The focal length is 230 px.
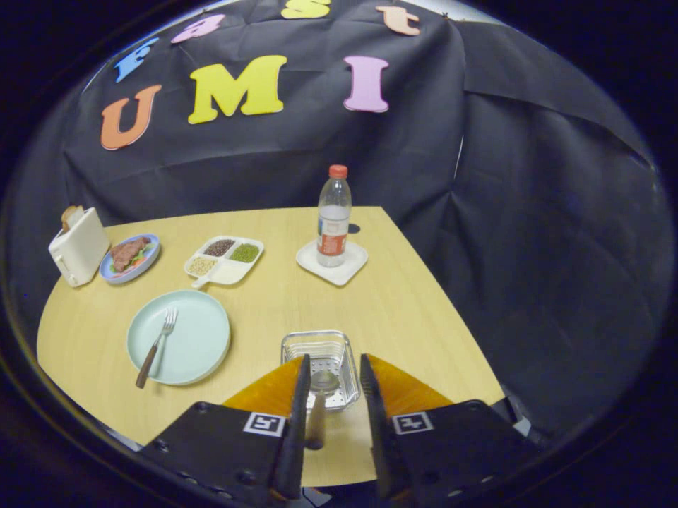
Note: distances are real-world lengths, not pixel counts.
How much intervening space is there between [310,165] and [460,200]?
2.030 feet

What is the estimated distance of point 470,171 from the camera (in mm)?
731

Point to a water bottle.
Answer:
[333, 215]

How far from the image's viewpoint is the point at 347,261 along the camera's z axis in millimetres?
498

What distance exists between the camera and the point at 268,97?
0.58 m

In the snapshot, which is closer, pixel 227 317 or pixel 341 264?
pixel 227 317

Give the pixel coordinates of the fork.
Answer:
(157,345)

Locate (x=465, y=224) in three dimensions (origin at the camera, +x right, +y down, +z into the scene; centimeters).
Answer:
(52.0, -14.1, 82.6)

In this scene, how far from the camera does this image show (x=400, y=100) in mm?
638

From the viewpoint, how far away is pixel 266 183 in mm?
783

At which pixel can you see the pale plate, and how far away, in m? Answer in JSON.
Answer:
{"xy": [204, 349], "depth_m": 0.276}

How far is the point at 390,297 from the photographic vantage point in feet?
1.38

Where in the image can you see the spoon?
(318, 406)

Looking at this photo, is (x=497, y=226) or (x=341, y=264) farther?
(x=497, y=226)

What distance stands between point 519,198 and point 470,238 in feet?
1.00

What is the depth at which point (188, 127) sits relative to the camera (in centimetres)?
55.6

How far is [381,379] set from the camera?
101 mm

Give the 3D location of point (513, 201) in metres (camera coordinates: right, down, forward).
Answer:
(0.597, -0.212, 0.586)

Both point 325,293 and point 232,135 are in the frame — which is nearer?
point 325,293

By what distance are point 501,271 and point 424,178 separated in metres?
0.52

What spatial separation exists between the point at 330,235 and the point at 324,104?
0.60m

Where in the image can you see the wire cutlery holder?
(316, 361)
